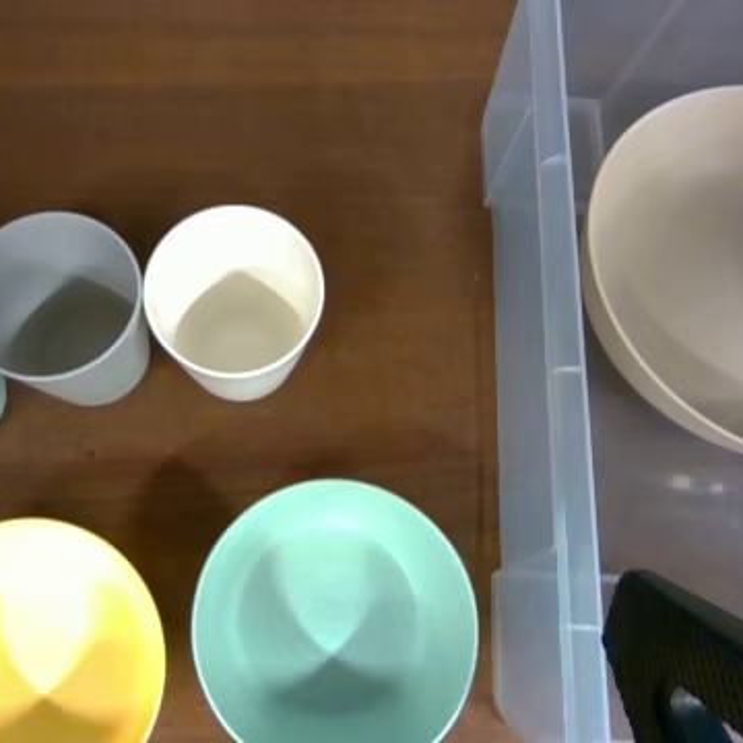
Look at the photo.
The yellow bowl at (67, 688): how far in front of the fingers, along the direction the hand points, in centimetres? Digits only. 14.3
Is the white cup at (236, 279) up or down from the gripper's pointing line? down
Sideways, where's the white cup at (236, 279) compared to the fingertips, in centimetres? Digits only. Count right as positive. -3.0
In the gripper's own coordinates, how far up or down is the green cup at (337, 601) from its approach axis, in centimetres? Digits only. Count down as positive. 17.1
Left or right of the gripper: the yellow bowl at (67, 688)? left
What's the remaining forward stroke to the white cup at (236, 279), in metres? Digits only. 0.261
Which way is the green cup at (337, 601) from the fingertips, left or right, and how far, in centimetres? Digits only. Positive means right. 2.1
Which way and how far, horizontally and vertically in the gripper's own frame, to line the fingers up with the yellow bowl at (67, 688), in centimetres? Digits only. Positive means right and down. -10.6, 19.7
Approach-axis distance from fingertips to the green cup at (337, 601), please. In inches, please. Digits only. 6.8
